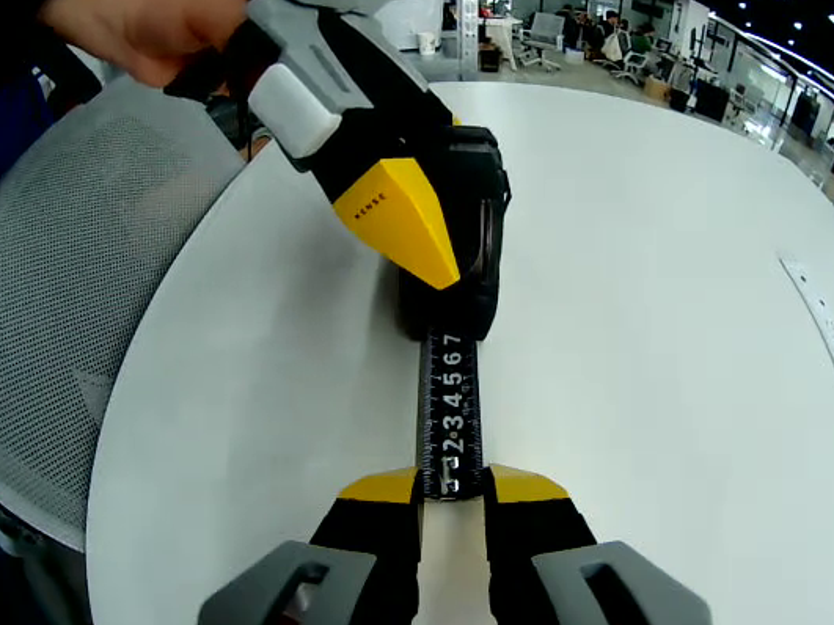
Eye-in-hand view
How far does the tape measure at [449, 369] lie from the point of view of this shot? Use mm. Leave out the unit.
136
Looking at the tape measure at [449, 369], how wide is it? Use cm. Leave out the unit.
2.3
